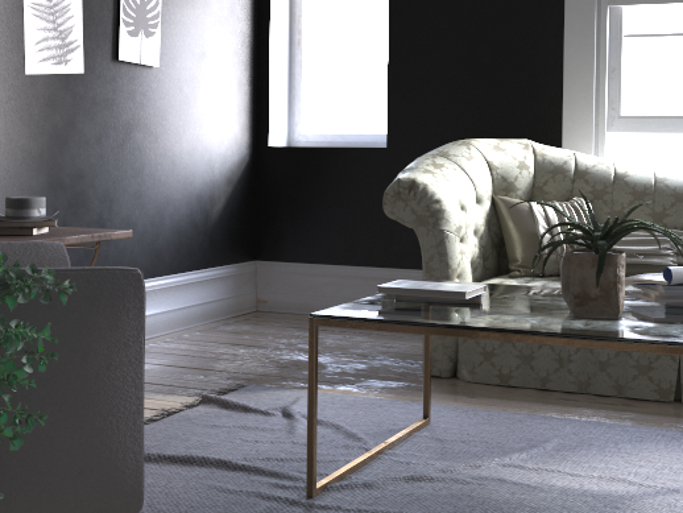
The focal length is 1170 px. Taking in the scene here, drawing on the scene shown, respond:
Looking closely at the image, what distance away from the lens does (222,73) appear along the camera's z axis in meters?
7.20

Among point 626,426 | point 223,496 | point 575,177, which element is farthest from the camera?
point 575,177

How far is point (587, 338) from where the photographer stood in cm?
322

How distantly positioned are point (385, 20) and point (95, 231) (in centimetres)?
340

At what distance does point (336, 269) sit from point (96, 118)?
82.6 inches

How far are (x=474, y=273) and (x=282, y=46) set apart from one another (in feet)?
8.83

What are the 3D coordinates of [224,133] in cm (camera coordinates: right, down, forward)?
(-73, -77, 727)

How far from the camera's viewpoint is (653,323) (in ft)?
11.3

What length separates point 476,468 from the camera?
3952 mm

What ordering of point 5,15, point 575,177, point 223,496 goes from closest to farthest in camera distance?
point 223,496, point 5,15, point 575,177

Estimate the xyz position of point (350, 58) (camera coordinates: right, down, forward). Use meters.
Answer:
(0.06, -1.32, 7.73)

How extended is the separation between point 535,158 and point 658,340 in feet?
10.3

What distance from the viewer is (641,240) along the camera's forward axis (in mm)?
5671

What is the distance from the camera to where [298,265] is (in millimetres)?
7608

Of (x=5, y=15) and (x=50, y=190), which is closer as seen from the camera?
(x=5, y=15)

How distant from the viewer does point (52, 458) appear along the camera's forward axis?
2.48 metres

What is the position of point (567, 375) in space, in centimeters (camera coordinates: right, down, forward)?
(100, 52, 525)

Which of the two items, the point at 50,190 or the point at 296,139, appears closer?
the point at 50,190

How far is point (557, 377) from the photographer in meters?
5.28

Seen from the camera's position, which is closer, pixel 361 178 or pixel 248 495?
pixel 248 495

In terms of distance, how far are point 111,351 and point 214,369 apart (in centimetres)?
315

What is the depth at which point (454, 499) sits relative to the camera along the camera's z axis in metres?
3.61

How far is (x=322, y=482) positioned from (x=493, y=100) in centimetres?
385
